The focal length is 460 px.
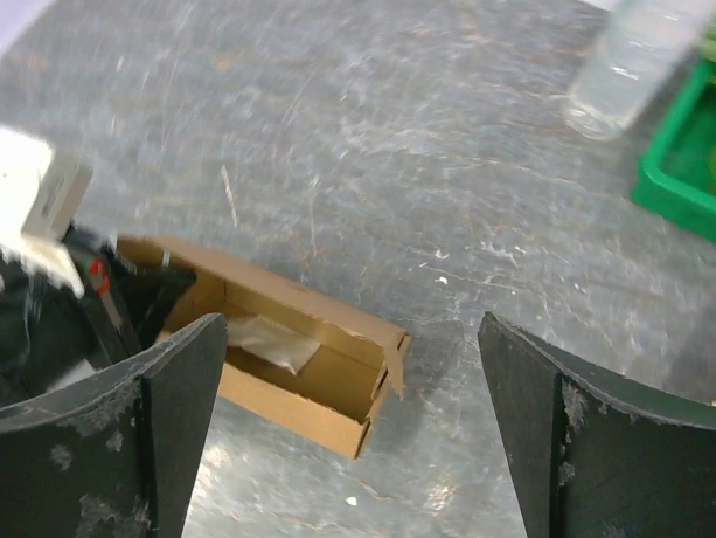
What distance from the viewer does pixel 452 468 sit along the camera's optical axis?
37.4 centimetres

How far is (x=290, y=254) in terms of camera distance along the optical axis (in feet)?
1.448

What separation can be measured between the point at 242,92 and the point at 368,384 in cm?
34.1

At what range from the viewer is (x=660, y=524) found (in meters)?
0.066

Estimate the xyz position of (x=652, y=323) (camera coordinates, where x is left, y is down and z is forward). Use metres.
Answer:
(-0.254, 0.047, 0.390)

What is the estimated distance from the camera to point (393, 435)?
1.265ft

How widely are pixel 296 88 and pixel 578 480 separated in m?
0.486

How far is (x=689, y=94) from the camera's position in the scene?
37.9 centimetres

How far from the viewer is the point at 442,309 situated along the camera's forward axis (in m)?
0.412

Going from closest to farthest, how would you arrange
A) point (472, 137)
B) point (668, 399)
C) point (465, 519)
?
1. point (668, 399)
2. point (465, 519)
3. point (472, 137)

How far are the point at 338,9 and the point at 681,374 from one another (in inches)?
19.87

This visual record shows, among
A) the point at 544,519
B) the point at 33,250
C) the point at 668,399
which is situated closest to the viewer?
the point at 668,399

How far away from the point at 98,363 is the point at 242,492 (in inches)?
7.44

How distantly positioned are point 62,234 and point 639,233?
0.445 metres

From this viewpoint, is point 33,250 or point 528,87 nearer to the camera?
point 33,250

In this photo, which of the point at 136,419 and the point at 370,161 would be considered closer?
the point at 136,419

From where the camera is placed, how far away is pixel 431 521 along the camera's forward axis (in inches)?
14.36

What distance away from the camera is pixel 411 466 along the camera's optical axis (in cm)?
37.8

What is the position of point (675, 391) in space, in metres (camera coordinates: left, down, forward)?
(-0.262, 0.101, 0.373)

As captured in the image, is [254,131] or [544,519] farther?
[254,131]

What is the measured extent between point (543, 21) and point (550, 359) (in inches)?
19.92

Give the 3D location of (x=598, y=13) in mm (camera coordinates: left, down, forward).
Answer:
(-258, -274, 484)

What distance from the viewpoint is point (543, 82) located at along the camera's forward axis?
1.531 ft
